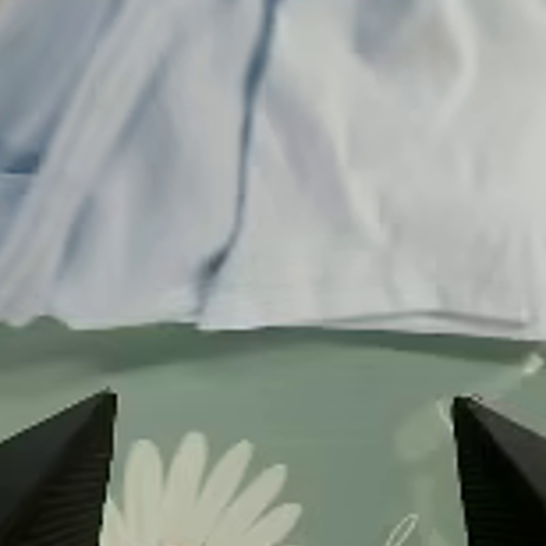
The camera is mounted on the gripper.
The spot at pixel (228, 54) has a depth from the camera of 11 in.
The distance from the camera to the spot at pixel (65, 356) is 10 in.
In this image, the depth of the spot at pixel (299, 249) is roughly 12 in.
The spot at pixel (90, 264) appears at a camera distance of 10 in.
The spot at pixel (409, 40) has a depth from the camera of 12 in.
The segment joining the spot at pixel (228, 54) and the spot at pixel (498, 221) has a length of 6 in.
